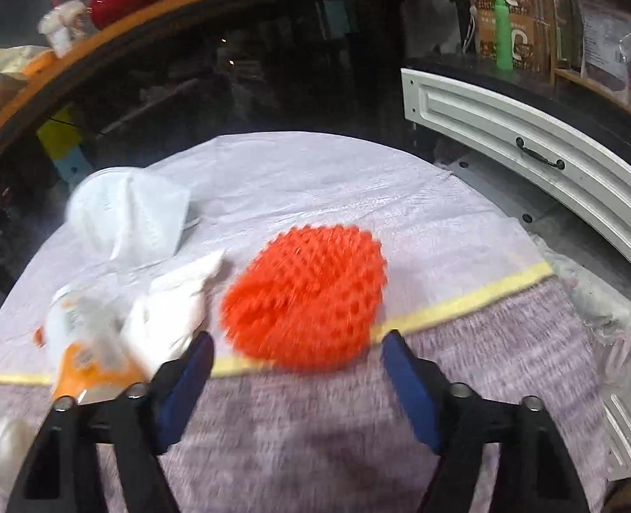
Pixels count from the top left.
Input: So how far away from us is the spot at pixel (309, 36) in this picture?
A: 110.1 centimetres
B: 224.5 centimetres
Output: A: 110.1 centimetres
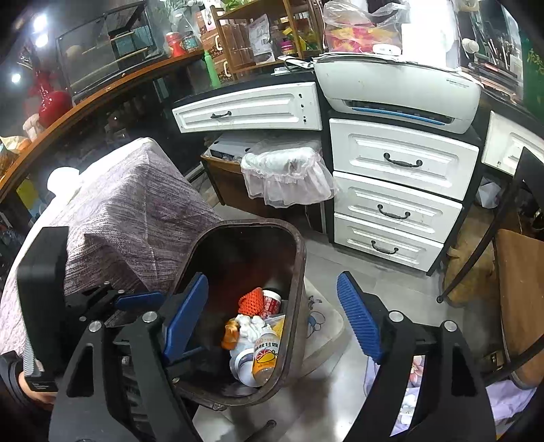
Input: So how far away from us is the spot at pixel (339, 115) in this picture?
A: 171.8 centimetres
B: 92.7 centimetres
C: 318.4 centimetres
D: 50.1 centimetres
Output: D: 50.1 centimetres
